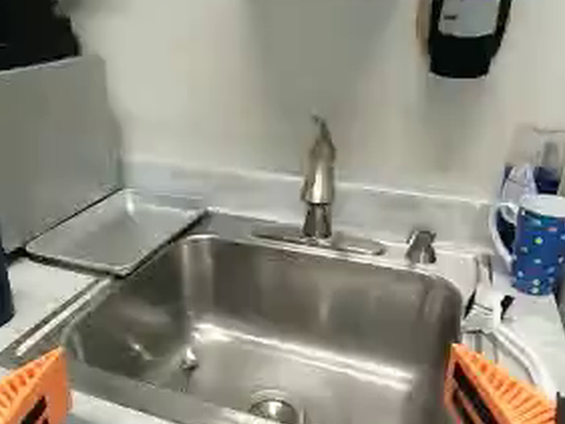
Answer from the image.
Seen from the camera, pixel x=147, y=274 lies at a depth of 816 millimeters.
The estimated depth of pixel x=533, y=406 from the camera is 140 millimeters.
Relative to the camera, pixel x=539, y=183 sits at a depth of 798 millimeters.
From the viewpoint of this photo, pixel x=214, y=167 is 1030 millimeters away.
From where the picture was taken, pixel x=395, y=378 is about 829 millimeters away.
